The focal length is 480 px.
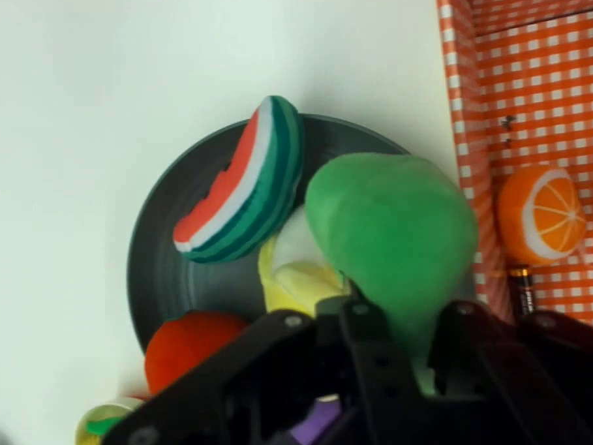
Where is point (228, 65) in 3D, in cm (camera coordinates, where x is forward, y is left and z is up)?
(35.2, 5.0, 11.5)

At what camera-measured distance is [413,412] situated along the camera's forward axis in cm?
8.2

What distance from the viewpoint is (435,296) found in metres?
0.134

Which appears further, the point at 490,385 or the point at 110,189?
the point at 110,189

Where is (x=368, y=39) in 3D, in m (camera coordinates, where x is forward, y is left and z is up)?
(0.328, -0.049, 0.125)

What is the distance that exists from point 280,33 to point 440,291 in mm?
262

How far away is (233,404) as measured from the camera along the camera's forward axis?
0.094m

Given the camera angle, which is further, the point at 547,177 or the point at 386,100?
the point at 386,100

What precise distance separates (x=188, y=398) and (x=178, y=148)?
0.302 m

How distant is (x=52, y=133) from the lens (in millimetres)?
393

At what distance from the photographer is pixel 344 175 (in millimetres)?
155

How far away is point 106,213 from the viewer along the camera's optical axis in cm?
39.5

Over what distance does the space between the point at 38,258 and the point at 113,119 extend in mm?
143

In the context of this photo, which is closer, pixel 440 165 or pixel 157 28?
pixel 440 165

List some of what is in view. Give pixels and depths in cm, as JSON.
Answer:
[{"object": "dark grey plate", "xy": [152, 279], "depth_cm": 37.3}, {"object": "box wall", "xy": [460, 121], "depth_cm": 23.0}]

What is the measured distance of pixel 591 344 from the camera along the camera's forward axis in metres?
0.110

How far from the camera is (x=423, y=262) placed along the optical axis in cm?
13.5
